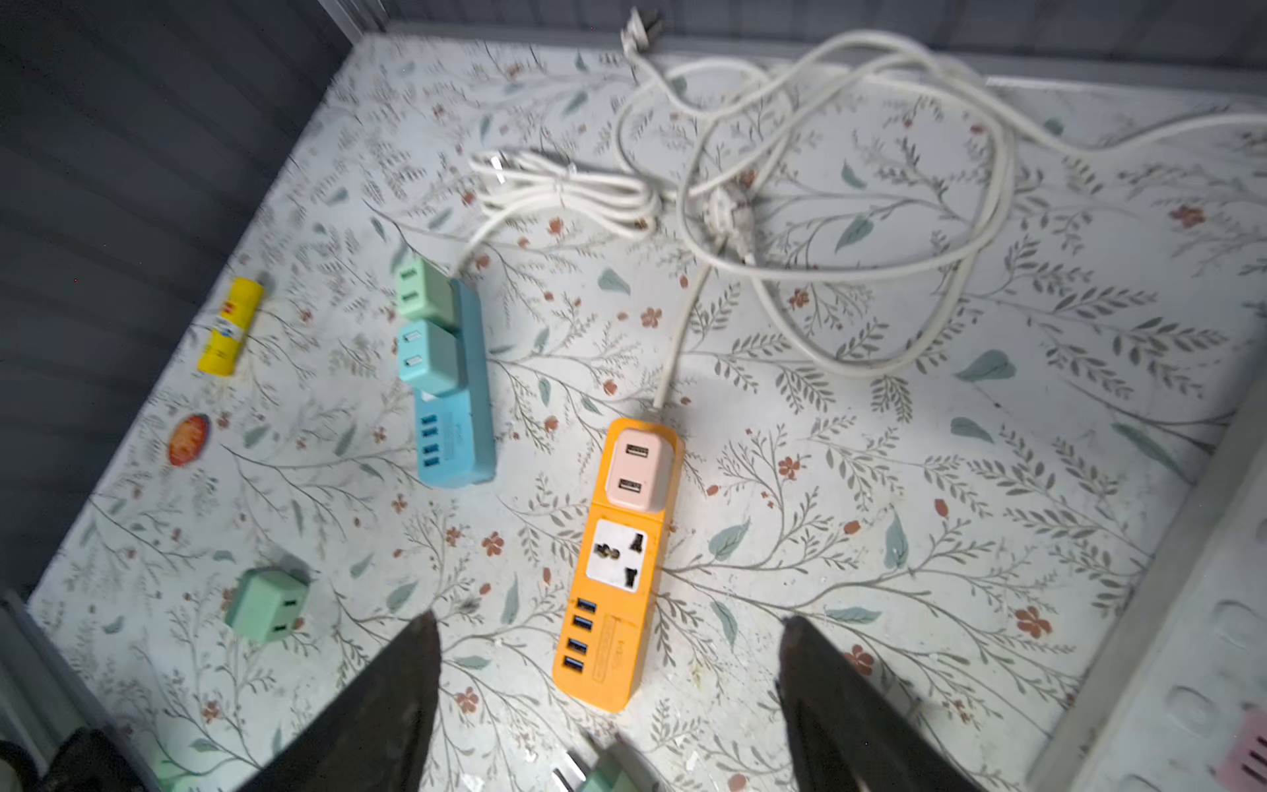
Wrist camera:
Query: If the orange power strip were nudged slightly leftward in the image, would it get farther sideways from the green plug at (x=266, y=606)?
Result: no
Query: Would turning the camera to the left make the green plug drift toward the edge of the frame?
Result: no
